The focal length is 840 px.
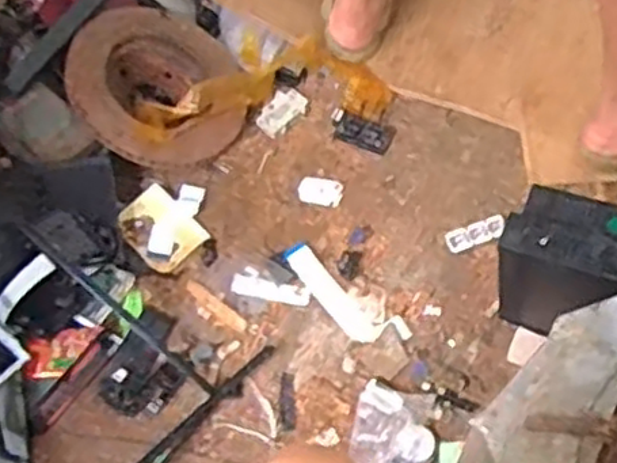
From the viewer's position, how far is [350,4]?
1.26m

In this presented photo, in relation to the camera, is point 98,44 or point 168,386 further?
point 98,44

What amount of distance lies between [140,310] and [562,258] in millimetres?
573

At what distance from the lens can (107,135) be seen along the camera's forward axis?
120.8 cm

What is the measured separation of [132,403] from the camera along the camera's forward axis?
42.50 inches

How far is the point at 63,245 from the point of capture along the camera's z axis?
1.11 meters

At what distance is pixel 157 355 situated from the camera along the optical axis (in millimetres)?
1117

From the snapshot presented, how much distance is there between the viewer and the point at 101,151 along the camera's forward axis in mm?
1215

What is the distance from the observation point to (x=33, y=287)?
1.09 meters

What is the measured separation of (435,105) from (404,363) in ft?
1.39

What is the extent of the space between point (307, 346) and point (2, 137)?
506mm

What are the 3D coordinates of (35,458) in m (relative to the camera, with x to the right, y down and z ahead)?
(-0.334, 0.282, 1.052)

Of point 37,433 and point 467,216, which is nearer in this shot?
point 37,433

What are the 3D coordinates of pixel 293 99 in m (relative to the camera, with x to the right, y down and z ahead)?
(-0.019, -0.198, 1.307)

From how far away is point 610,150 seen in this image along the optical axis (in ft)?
3.83

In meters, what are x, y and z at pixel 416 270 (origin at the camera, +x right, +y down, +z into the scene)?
(0.154, 0.056, 1.168)

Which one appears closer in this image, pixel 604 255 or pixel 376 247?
pixel 604 255

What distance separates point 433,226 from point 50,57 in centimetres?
58.5

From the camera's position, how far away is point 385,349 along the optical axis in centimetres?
110.8

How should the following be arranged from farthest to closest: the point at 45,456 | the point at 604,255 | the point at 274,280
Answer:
1. the point at 274,280
2. the point at 45,456
3. the point at 604,255

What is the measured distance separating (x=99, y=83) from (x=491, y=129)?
569mm

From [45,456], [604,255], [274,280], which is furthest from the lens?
[274,280]

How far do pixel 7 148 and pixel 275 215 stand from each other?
0.37 metres
